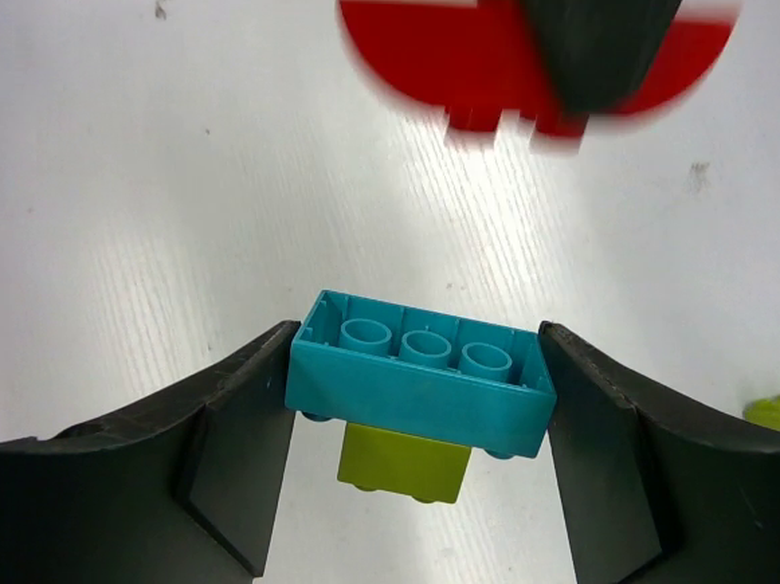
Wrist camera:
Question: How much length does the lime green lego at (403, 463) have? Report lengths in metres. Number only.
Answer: 0.031

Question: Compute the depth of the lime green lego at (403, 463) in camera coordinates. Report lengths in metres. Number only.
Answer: 0.132

